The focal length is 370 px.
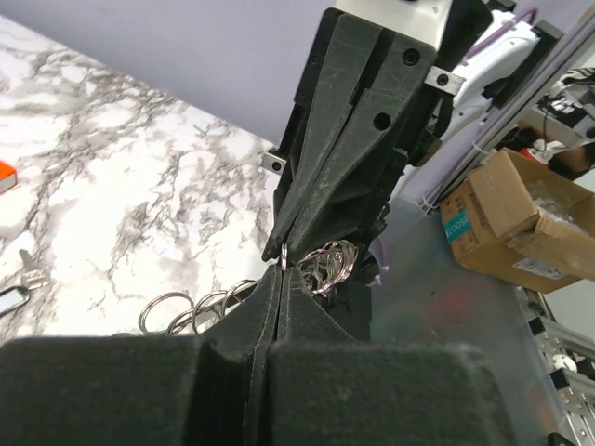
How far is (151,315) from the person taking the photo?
41.3 cm

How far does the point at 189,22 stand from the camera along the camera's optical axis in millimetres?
673

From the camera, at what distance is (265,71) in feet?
2.353

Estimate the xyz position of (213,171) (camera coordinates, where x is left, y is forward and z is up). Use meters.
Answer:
(0.149, 0.624, 0.096)

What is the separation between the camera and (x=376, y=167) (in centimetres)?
19.3

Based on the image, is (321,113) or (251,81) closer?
(321,113)

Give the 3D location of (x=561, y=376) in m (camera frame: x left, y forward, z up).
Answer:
(-0.470, 0.648, -0.269)

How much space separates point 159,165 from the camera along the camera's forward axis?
0.577m

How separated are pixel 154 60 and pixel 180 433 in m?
0.824

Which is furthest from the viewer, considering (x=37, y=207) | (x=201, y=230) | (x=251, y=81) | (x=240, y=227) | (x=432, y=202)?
(x=432, y=202)

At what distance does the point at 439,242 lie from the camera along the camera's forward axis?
0.793 meters

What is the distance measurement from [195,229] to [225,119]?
357 mm

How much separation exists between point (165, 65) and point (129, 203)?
372 mm

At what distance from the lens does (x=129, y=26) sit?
0.687 meters

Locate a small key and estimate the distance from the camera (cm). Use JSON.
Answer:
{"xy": [32, 270], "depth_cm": 38.6}

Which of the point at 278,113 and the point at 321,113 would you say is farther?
the point at 278,113

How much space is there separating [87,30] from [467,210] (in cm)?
84.1

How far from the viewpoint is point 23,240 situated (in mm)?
404

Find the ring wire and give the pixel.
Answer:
[282, 255]
